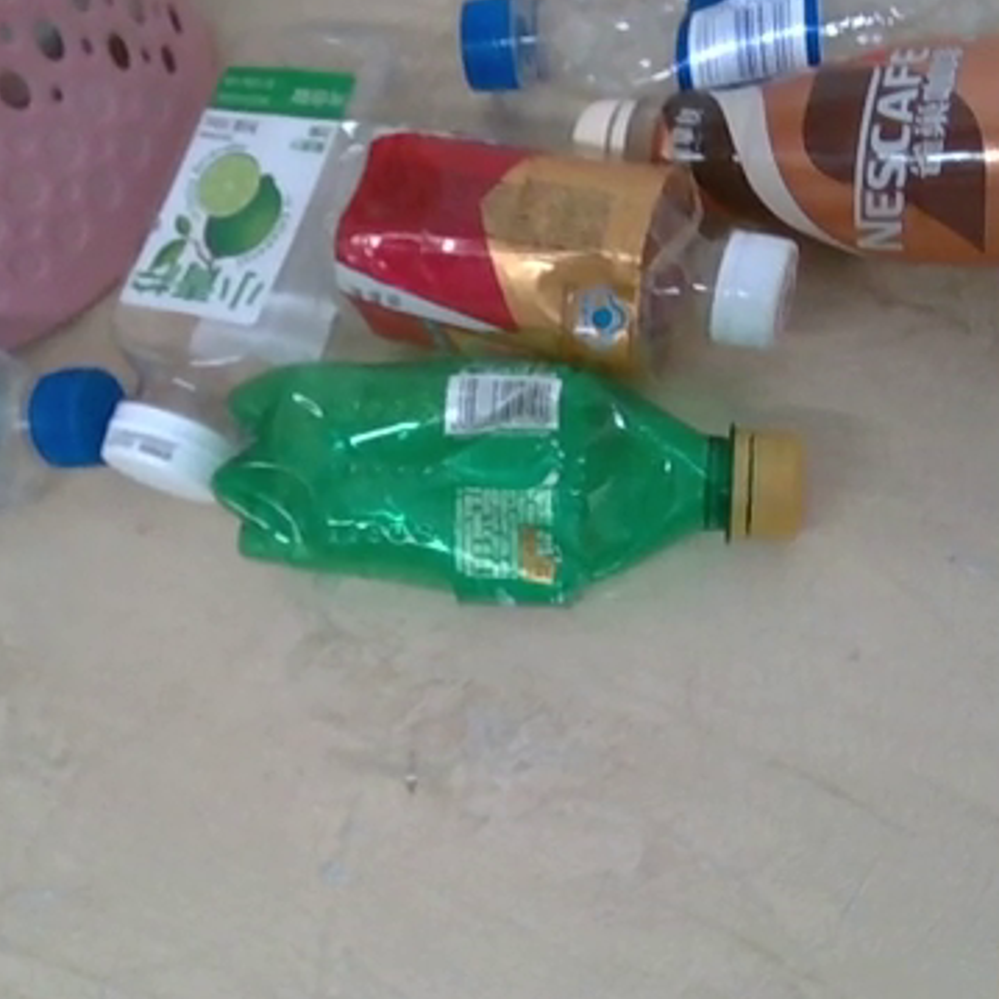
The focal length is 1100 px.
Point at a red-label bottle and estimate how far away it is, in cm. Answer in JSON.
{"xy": [518, 243], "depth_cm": 29.3}
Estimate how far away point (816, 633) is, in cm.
29.4
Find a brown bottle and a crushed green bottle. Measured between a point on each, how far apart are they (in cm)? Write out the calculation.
Brown bottle: pixel (936, 146), depth ≈ 26.9 cm
Crushed green bottle: pixel (463, 488), depth ≈ 30.1 cm
Difference in the image plane ≈ 14.3 cm
Depth difference = 30.1 - 26.9 = 3.2 cm
Distance = √(difference in the image plane² + depth difference²) = √(14.3² + 3.2²) = 14.7 cm
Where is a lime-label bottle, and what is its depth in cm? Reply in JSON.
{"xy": [226, 212], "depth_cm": 34.8}
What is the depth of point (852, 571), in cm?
29.6
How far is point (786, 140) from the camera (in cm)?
29.2
